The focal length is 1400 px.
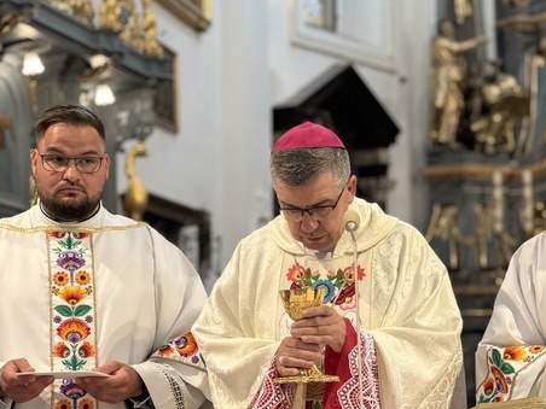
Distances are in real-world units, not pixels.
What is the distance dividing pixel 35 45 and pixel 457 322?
16.4 feet

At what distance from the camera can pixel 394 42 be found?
17651mm

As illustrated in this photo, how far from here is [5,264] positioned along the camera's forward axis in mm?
4560

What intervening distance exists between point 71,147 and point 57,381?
0.74 meters

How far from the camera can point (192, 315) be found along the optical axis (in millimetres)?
4624

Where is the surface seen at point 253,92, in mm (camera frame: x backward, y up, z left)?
(-13957, 1121, 198)

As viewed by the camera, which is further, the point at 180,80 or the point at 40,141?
the point at 180,80

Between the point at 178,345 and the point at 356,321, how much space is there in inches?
40.3

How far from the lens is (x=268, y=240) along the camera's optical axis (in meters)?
4.43

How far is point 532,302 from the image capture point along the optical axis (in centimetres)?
427

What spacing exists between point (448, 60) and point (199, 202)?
515cm

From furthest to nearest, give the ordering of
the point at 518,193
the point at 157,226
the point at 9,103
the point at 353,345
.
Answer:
1. the point at 518,193
2. the point at 157,226
3. the point at 9,103
4. the point at 353,345

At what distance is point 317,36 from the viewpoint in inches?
644

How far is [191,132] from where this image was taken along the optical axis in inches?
513

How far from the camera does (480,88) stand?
17.1 metres

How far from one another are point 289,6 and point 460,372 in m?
12.2

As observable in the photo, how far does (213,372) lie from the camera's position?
13.7 ft

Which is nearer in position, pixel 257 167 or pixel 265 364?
pixel 265 364

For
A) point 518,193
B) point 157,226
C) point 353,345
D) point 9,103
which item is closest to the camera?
point 353,345

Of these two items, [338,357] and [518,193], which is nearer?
[338,357]

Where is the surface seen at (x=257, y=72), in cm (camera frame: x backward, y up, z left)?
(-1418, 133, 15)

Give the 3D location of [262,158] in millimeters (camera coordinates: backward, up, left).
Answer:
(-14059, 462, 103)

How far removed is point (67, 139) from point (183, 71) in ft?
28.2
